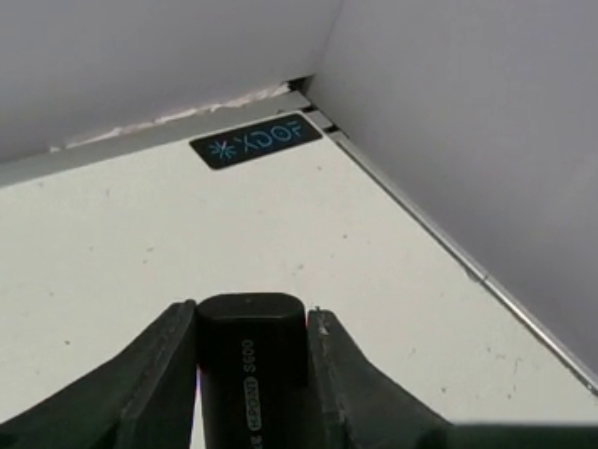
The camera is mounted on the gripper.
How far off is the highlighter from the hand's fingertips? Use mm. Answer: 18
